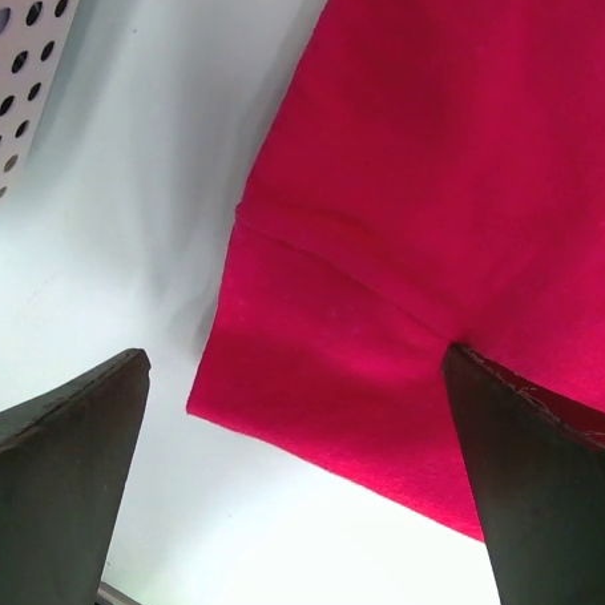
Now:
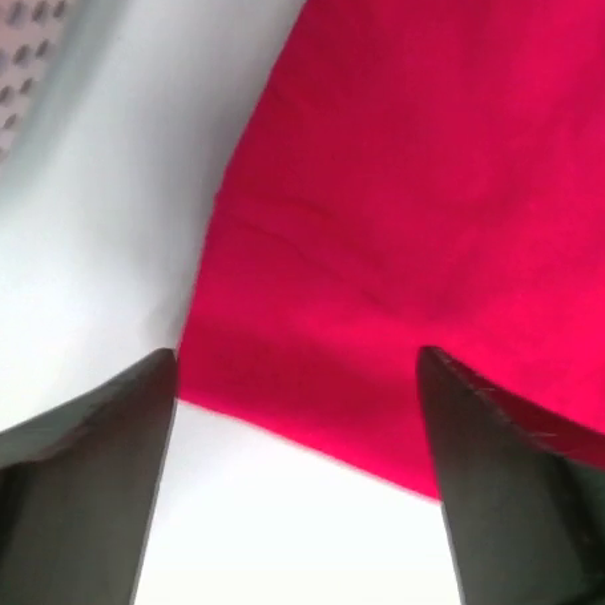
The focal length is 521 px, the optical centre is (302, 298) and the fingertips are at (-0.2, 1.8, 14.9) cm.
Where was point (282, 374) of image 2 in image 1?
[310, 396]
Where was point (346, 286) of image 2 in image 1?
[381, 304]
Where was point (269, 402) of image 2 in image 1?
[295, 423]
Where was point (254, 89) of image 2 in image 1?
[278, 90]
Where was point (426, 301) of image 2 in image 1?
[473, 323]
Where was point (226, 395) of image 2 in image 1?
[248, 414]
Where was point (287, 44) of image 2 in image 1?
[314, 40]
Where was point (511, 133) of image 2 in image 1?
[581, 138]
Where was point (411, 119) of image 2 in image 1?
[460, 121]
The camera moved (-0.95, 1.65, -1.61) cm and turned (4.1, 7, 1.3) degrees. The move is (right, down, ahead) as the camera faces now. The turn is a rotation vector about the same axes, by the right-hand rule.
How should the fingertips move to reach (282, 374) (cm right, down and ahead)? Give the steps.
Match in image 1: (310, 396)
Lens distortion: small
Without the rotation = (310, 396) rotated by (-4.1, -7, -1.3) degrees = (248, 436)
Shift in y = 436 - 374 = 62 px
Pixels from centre = 436 - 298 = 138 px
Depth = (focal length * move down - pixels from centre * move ahead) / shift = (521 * 1.65 - 138 * (-1.61)) / 62 = (859.65 - (-222.18)) / 62 = 1081.83 / 62 = 17.4 cm
Right of the camera = (x - centre x) * depth / focal length = (282 - 302) * 17.4 / 521 = -0.7 cm
Down from the camera = (y - centre y) * depth / focal length = (374 - 298) * 17.4 / 521 = 2.5 cm
From the fingertips = (right, down, depth) - fingertips = (-0.7, 2.5, 17.4) - (-0.2, 1.8, 14.9) = (-0.5, 0.7, 2.5) cm
Would the fingertips close on that exact spot? no
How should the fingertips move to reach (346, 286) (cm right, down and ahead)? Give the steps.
Match in image 1: (381, 304)
Lens distortion: small
Without the rotation = (381, 304) rotated by (-4.1, -7, -1.3) degrees = (317, 340)
Shift in y = 340 - 286 = 54 px
Pixels from centre = 340 - 298 = 42 px
Depth = (focal length * move down - pixels from centre * move ahead) / shift = (521 * 1.65 - 42 * (-1.61)) / 54 = (859.65 - (-67.62)) / 54 = 927.27 / 54 = 17.2 cm
Right of the camera = (x - centre x) * depth / focal length = (346 - 302) * 17.2 / 521 = 1.5 cm
Down from the camera = (y - centre y) * depth / focal length = (286 - 298) * 17.2 / 521 = -0.4 cm
From the fingertips = (right, down, depth) - fingertips = (1.5, -0.4, 17.2) - (-0.2, 1.8, 14.9) = (1.7, -2.2, 2.3) cm
Would the fingertips close on that exact spot? no
